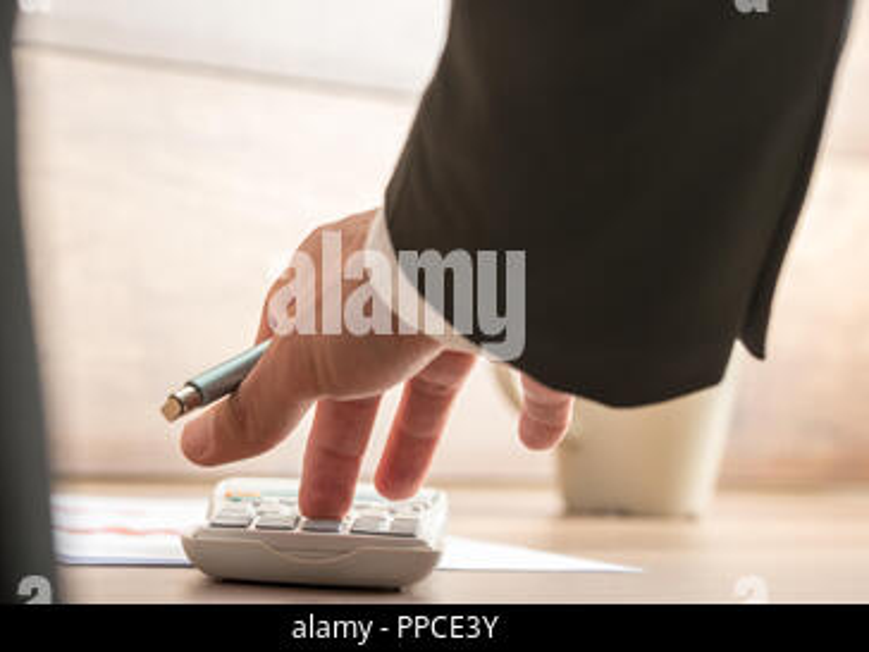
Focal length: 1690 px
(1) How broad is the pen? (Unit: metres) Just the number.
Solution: 0.012
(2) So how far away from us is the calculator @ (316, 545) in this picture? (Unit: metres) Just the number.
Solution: 0.635
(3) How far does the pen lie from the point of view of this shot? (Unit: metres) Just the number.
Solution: 0.633
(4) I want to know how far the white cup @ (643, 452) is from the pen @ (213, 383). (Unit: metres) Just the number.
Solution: 0.421
